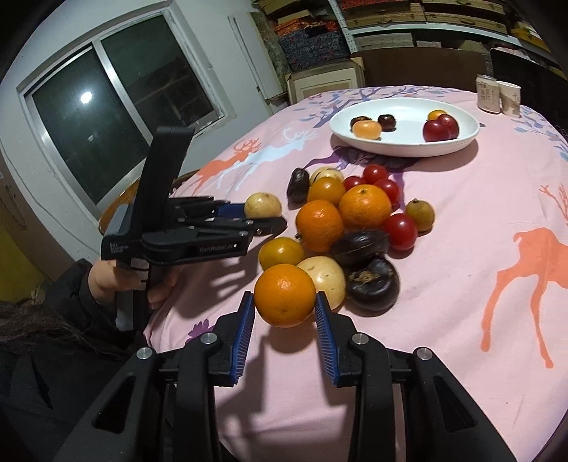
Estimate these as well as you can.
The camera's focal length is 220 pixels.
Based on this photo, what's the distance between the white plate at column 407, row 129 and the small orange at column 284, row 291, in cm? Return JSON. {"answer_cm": 35}
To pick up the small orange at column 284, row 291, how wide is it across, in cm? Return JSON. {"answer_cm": 3}
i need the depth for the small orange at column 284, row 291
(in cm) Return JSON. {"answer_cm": 11}
